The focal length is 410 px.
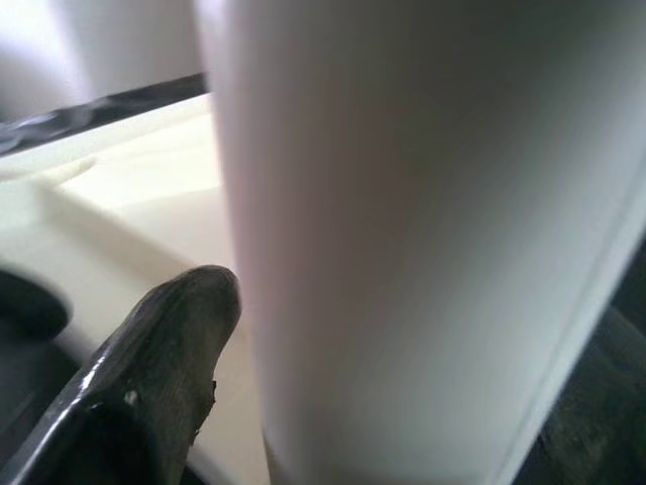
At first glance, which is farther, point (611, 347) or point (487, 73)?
point (611, 347)

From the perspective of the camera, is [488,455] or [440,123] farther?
[488,455]

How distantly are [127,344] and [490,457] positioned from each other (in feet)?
0.199

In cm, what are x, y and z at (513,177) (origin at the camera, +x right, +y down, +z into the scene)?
(2.1, -0.7, 4.5)

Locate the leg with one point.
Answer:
(424, 231)

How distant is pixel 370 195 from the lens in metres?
0.046

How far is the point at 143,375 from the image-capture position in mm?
59

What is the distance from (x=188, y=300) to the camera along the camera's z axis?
0.073 m

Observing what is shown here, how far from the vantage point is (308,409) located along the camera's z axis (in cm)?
6.7

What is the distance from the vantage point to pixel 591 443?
0.200 feet

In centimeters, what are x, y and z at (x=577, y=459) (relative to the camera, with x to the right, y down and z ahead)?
(3.9, 3.4, 6.3)

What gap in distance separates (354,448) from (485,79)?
0.178 feet

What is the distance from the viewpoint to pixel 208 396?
0.242 feet

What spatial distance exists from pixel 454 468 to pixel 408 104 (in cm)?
5.7

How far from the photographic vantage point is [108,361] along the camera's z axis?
0.063 meters

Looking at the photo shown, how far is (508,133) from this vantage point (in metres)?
0.042

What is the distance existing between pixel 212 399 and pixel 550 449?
5.9cm
